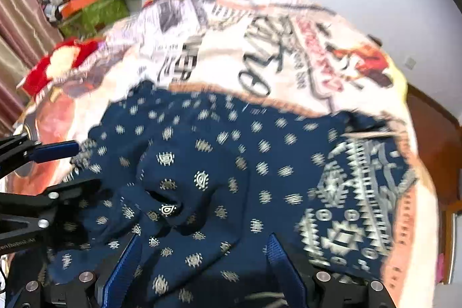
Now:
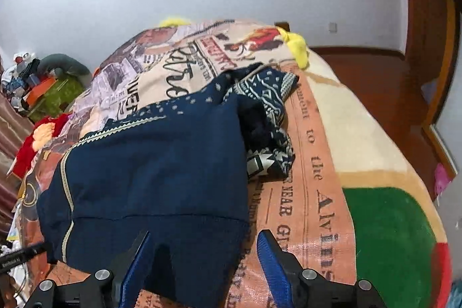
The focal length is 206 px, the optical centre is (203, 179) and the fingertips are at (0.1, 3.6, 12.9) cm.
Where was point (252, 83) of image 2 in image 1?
[373, 158]
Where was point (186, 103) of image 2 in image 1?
[278, 136]
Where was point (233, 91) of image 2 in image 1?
[345, 152]
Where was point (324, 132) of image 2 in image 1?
[406, 274]
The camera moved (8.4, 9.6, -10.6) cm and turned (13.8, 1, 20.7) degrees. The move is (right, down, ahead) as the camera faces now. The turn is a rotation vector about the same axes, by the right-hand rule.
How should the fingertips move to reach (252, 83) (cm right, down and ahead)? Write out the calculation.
Same point in image 1: (373, 158)
Lens distortion: too large to triangulate
Estimated depth ≈ 27.2 cm
Right of the camera ≈ 7.1 cm
Down from the camera ≈ -14.1 cm
Offset = (right, down, depth) - fingertips = (7.1, -14.1, 27.2) - (0.1, 3.6, 12.9) = (7.0, -17.7, 14.3) cm
Between the fingers? no
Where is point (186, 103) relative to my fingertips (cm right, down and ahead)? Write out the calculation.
Same point in image 1: (278, 136)
Lens distortion: small
Corrected for the turn = (278, 136) rotated by (-13.8, -1, -20.7) degrees = (261, 163)
Shift in x = 261 - 186 = 75 px
Pixels from centre = 261 - 203 = 58 px
Depth = (focal length * move right - pixels from centre * move ahead) / shift = (206 * 8.4 - 58 * (-10.6)) / 75 = (1730.4 - (-614.8)) / 75 = 2345.2 / 75 = 31.3 cm
Right of the camera ≈ -2.7 cm
Down from the camera ≈ -12.2 cm
Offset = (right, down, depth) - fingertips = (-2.7, -12.2, 31.3) - (0.1, 3.6, 12.9) = (-2.8, -15.8, 18.4) cm
Between the fingers? no
